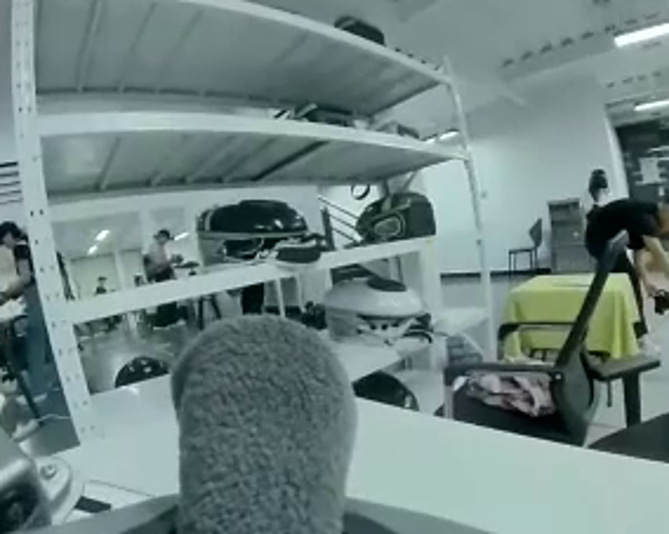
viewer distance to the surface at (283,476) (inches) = 2.5
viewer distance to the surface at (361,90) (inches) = 74.6
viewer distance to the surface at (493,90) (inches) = 172.6
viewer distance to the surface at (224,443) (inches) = 2.5
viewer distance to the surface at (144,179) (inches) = 49.1
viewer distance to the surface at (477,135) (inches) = 217.5
